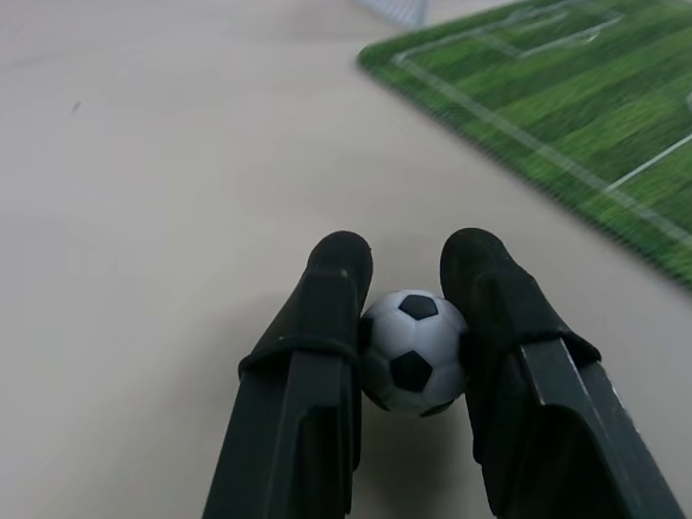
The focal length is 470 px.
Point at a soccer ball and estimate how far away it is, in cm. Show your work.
Position in the image: (409, 350)
Opposite edges: (412, 290), (412, 414)
Size in the image = 414 - 290 = 124 px
Actual size ≈ 2.1 cm
Depth = focal length * actual size / size in the image = 470 * 2.1 / 124 = 8.0 cm
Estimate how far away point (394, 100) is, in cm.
17.7
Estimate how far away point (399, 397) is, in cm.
7.6
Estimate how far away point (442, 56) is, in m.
0.203
